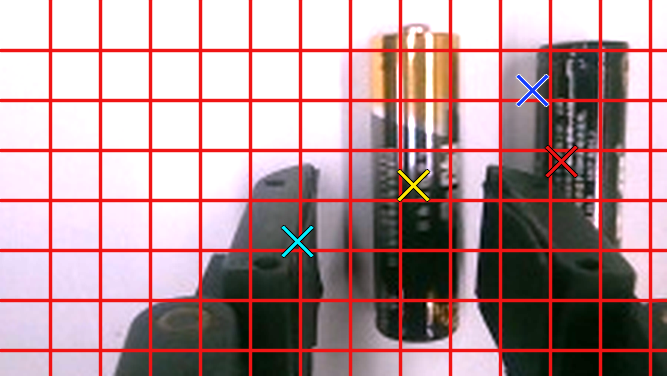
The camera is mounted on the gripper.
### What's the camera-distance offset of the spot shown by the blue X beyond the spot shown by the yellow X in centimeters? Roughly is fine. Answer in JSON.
{"value_cm": 2}

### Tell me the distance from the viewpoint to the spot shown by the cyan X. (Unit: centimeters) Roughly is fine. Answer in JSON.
{"value_cm": 8}

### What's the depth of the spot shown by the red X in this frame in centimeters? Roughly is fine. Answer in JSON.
{"value_cm": 10}

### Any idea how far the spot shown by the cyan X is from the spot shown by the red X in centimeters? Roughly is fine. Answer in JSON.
{"value_cm": 5}

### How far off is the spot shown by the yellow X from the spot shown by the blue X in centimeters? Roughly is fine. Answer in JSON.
{"value_cm": 4}

